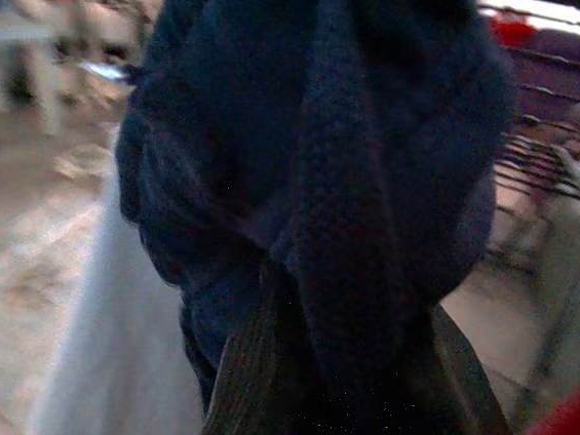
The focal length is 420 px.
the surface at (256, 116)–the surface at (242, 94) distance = 5 mm
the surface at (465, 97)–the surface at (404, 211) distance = 21 mm
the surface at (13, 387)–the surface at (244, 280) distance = 967 mm
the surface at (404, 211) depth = 62 mm
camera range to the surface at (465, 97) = 65 mm
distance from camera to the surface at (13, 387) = 834 mm
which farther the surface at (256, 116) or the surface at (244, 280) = the surface at (244, 280)
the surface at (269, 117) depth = 72 mm
